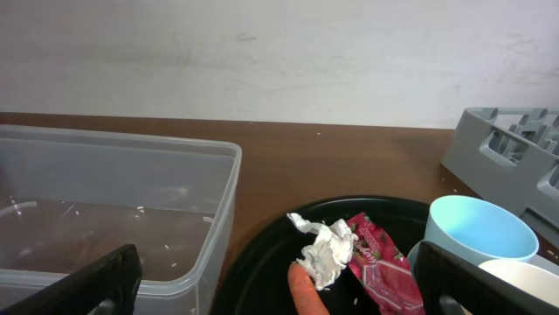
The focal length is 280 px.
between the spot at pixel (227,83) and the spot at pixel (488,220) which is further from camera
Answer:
the spot at pixel (227,83)
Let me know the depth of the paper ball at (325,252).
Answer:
It's about 28.5 cm away.
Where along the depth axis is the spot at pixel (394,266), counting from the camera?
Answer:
About 26.5 cm.
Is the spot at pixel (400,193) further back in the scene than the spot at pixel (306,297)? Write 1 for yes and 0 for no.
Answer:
1
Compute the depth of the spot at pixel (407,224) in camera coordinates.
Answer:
I'd estimate 36.0 cm.
